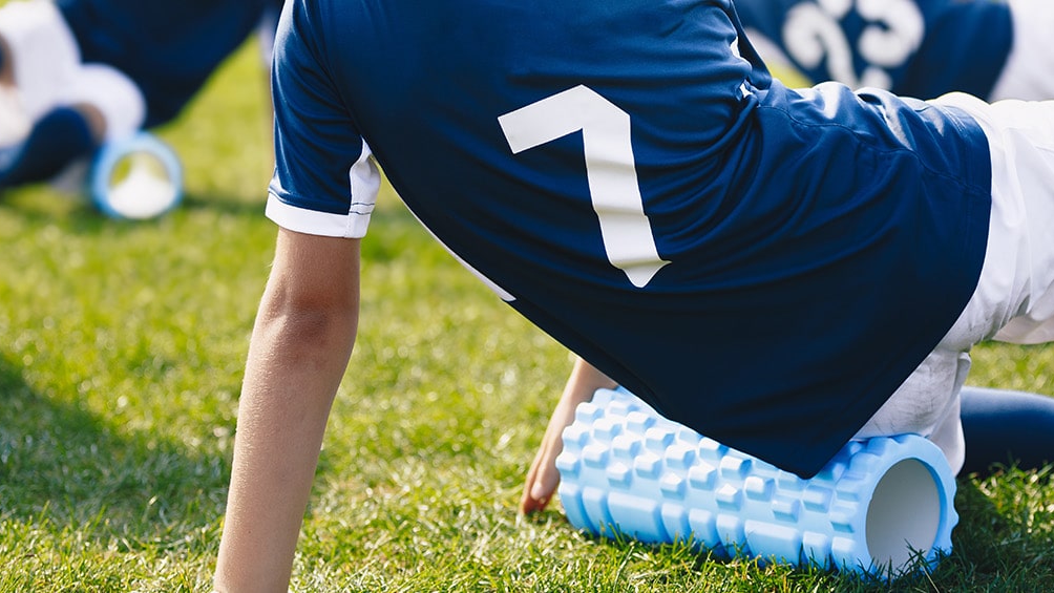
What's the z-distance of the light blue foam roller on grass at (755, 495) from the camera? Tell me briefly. Depth: 1.62 m.
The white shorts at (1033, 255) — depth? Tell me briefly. Depth: 1.51 m.
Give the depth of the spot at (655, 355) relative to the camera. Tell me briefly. 1.53 m from the camera.
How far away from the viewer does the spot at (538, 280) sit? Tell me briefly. That's 1.51 m.
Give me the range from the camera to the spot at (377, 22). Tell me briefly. Estimated at 1.40 m.
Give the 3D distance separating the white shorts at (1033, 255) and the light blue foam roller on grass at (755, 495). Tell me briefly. Approximately 0.29 m.
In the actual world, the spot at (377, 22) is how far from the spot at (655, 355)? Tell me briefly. The distance is about 0.32 m.
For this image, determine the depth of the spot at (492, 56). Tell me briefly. Looks like 1.41 m.
